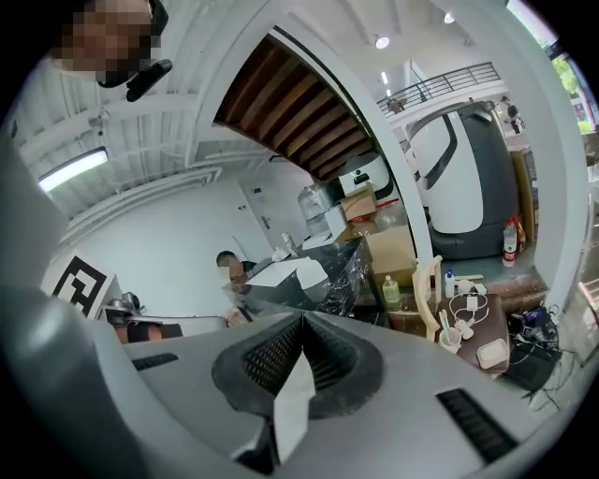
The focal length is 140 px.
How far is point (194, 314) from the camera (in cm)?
185.9
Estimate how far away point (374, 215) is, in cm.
126.2
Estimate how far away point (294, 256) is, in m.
0.963
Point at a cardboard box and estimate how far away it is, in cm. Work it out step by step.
Pixel: (360, 202)
Edge pixels: (342, 207), (375, 196)
Apparent size = √((375 - 342)² + (207 - 196)²) = 35 px
Actual size ≈ 33.7 cm
Depth = focal length · actual size / apparent size = 140 · 33.7 / 35 = 134.8 cm
